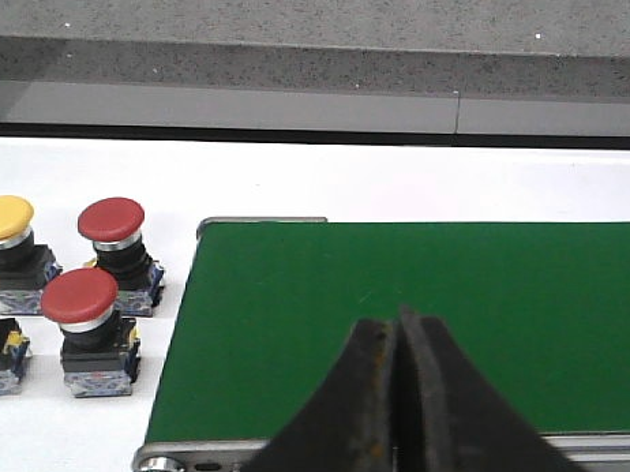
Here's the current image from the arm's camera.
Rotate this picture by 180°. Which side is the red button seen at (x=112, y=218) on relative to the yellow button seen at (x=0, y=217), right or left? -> left
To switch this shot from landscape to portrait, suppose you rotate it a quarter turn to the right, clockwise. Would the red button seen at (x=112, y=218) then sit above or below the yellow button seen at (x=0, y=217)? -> below
